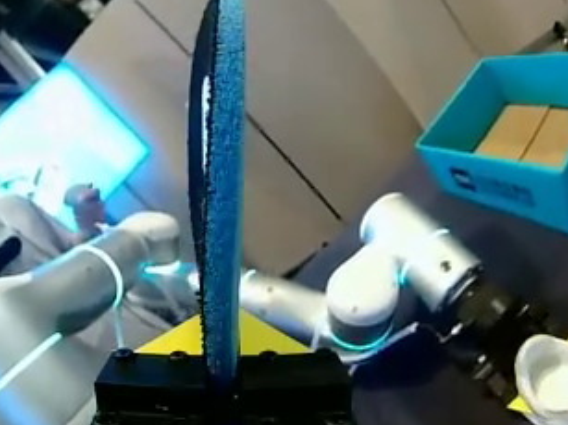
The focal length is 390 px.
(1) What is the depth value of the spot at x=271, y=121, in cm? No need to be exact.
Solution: Around 191 centimetres.
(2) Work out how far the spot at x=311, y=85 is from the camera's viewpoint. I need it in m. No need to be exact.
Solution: Around 1.85 metres.
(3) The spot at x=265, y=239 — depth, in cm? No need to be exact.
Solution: Around 221 centimetres.
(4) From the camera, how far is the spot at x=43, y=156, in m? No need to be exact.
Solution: Around 1.51 metres.
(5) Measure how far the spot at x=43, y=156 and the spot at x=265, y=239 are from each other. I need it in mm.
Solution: Around 1267 millimetres.
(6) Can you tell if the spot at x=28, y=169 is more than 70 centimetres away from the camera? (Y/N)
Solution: Y.
